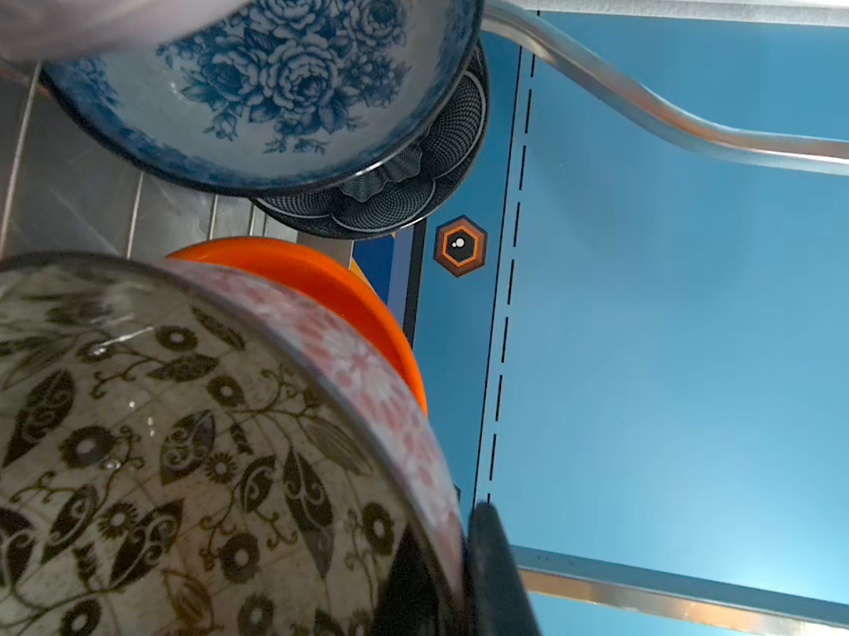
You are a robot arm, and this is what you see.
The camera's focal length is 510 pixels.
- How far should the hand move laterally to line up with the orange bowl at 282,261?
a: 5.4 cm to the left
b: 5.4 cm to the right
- a: 5.4 cm to the left
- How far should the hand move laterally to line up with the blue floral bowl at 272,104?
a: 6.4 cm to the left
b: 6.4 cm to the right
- a: 6.4 cm to the left
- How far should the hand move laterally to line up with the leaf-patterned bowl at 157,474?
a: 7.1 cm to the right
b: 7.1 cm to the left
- b: 7.1 cm to the left
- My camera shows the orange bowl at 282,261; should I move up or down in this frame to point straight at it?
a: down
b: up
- b: up
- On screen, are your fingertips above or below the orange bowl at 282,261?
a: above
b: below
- b: below
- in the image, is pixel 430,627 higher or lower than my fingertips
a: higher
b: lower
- b: lower
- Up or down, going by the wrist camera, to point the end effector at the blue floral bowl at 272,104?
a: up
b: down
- a: up
